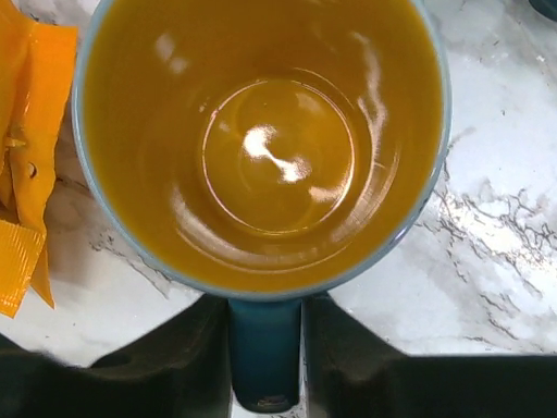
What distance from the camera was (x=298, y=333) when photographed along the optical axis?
0.118 m

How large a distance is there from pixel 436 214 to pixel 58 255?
0.195 metres

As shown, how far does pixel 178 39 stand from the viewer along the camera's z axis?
0.117 m

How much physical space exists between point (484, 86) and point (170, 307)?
0.190 meters

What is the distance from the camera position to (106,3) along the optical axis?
0.098 m

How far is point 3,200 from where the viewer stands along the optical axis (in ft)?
0.608

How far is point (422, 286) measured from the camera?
211 millimetres

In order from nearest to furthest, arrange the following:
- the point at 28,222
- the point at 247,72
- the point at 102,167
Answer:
the point at 102,167
the point at 247,72
the point at 28,222

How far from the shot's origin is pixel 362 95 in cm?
12.6

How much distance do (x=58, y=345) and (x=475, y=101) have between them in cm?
24.8

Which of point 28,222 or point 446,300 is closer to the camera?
point 28,222

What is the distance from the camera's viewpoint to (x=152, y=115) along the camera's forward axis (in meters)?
0.123

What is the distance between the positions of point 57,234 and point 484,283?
0.220 m

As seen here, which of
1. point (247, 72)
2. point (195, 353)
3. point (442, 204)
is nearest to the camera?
point (195, 353)

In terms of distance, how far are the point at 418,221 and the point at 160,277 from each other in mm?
134

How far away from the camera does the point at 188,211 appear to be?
0.436 feet

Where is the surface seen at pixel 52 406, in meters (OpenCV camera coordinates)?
(-0.020, 0.018, 0.038)

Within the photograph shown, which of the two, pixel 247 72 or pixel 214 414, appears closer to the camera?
pixel 214 414

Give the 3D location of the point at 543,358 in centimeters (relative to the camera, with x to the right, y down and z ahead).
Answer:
(2.1, 1.2, 3.3)

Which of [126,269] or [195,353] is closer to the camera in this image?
[195,353]

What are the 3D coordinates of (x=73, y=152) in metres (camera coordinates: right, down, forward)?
(-0.104, -0.028, 0.219)

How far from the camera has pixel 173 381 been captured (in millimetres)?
63

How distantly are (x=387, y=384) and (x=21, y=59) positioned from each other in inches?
7.71
